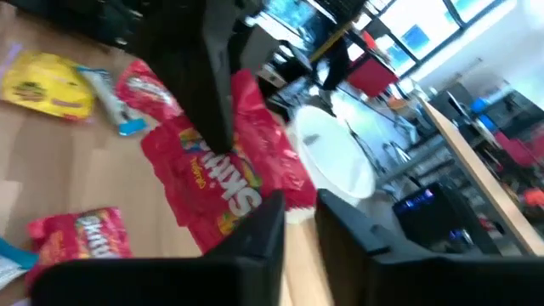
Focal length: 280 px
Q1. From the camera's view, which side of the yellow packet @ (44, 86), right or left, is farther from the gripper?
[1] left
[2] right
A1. 1

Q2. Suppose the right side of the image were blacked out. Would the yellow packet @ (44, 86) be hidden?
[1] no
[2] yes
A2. 1

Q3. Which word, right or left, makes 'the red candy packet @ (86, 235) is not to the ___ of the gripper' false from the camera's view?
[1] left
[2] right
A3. 1

